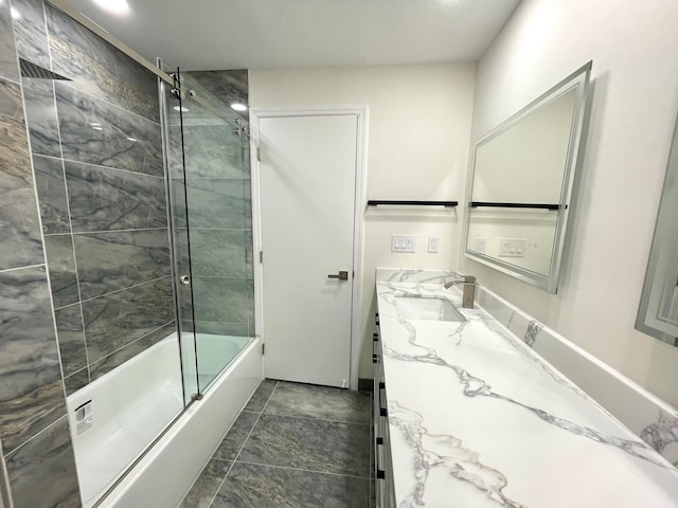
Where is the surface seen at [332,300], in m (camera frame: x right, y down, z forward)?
(-0.05, 0.36, 2.10)

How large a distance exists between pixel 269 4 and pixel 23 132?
3.95ft

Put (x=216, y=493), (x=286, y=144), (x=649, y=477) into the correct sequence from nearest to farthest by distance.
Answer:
(x=649, y=477)
(x=216, y=493)
(x=286, y=144)

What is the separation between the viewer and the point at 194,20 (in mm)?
1426

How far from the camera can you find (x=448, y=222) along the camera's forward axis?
1.92 meters

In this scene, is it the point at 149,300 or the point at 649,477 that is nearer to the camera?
the point at 649,477

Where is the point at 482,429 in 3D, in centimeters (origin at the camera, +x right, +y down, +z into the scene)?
(34, 42, 63)

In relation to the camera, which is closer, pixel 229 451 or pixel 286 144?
pixel 229 451

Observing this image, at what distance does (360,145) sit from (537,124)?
42.3 inches

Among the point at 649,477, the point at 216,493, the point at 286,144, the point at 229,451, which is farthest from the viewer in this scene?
the point at 286,144

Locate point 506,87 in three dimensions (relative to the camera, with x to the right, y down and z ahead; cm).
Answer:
(87, -86, 137)

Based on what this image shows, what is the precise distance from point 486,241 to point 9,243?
182cm

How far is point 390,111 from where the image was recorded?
1.87m

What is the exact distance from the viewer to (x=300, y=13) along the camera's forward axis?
4.43 feet

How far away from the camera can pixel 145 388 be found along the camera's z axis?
1.79 m

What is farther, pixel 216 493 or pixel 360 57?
pixel 360 57

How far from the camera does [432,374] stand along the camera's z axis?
0.85 meters

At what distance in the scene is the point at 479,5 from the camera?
129 centimetres

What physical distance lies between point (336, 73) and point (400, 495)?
2.20 metres

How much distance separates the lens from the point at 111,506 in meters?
0.94

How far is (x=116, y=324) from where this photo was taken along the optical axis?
64.2 inches

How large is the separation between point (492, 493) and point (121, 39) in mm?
2601

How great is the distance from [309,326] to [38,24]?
2193mm
